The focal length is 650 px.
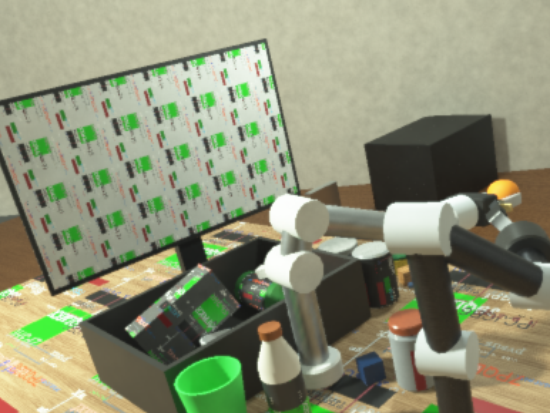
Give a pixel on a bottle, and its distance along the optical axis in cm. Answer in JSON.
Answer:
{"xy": [284, 388], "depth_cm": 84.3}

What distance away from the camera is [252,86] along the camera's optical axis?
55.90 inches

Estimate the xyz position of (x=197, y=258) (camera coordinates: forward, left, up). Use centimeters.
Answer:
(141.3, 16.6, -11.3)

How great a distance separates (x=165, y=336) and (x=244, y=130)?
50.5cm

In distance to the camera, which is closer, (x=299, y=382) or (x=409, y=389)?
(x=299, y=382)

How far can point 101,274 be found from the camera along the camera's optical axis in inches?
51.05

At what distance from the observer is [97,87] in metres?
1.247

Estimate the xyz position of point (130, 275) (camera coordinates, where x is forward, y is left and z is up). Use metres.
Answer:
(1.670, 0.362, -0.175)

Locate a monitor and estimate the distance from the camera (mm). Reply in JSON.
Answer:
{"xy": [143, 160], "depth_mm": 1311}

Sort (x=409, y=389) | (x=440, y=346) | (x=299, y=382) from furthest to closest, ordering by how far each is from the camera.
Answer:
1. (x=409, y=389)
2. (x=299, y=382)
3. (x=440, y=346)

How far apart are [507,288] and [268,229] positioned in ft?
3.725

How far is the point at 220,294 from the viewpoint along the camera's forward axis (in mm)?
1158

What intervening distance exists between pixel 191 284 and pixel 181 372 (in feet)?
0.833

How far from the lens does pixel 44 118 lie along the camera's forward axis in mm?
1206

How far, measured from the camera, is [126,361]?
1024 mm

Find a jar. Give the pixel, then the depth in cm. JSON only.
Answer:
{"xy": [403, 349], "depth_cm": 89.6}

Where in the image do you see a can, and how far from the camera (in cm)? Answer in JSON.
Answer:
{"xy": [378, 274], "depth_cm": 116.5}

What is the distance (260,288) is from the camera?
1.247 metres

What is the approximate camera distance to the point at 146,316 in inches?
45.07

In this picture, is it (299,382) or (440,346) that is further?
(299,382)

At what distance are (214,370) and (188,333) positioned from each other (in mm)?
220
